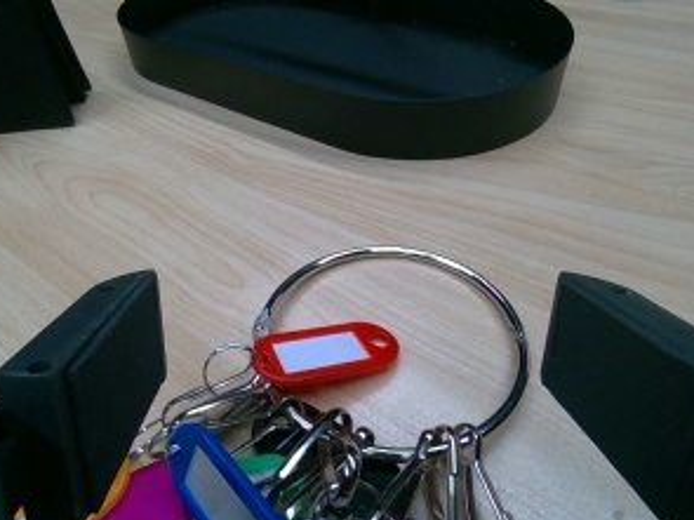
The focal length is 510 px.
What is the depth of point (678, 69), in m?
0.278
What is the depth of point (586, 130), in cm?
24.5
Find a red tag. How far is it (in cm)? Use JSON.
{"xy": [307, 358], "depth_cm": 15.2}
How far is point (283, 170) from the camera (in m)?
0.241
